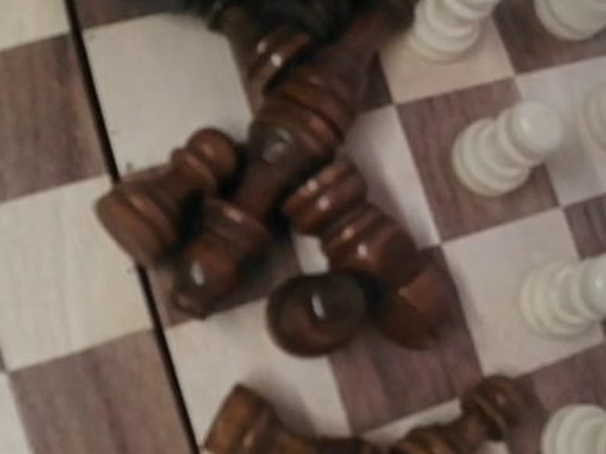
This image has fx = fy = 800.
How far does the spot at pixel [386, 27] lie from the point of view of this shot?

6.1 in

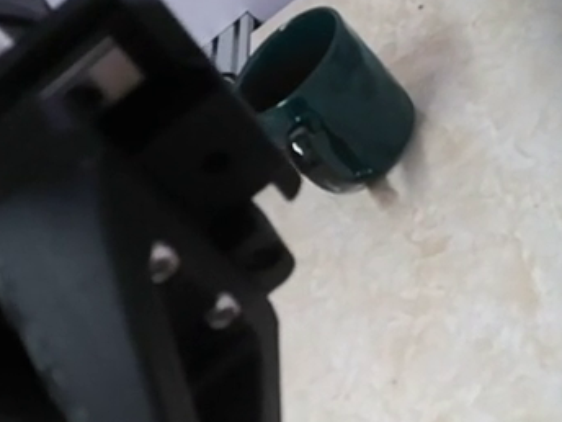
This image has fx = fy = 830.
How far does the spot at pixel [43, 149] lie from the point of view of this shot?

4.4 in

